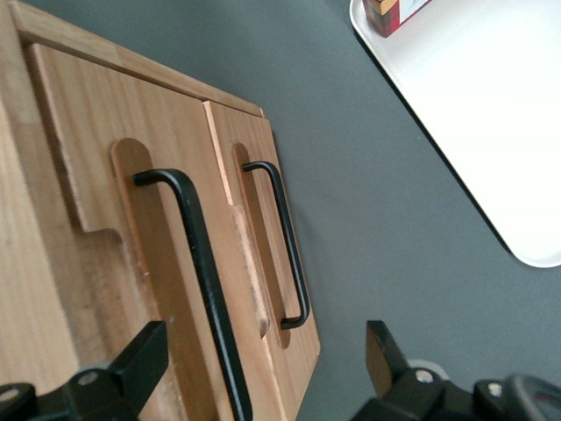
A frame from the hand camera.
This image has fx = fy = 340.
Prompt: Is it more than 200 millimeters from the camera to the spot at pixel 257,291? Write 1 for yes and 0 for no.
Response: 1

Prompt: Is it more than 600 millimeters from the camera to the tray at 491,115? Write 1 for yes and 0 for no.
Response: 0

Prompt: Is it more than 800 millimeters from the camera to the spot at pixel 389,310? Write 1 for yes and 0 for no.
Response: 0

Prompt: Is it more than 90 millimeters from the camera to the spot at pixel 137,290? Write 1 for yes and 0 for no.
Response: 1

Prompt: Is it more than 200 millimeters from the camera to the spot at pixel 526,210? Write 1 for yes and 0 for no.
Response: 1

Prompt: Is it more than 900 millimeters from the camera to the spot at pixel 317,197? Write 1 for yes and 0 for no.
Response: 0

